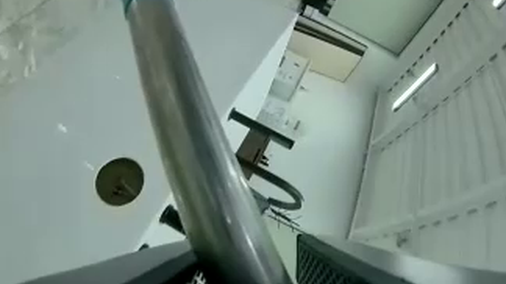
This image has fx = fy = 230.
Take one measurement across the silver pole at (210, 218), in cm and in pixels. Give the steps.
Actual size ≈ 3.0 cm
Edges: (187, 229), (254, 199)
Size in pixels = √((254 - 187)² + (229 - 199)²) = 73 px
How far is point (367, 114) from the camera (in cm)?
531.4
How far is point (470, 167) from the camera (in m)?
2.20
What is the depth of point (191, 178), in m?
0.09
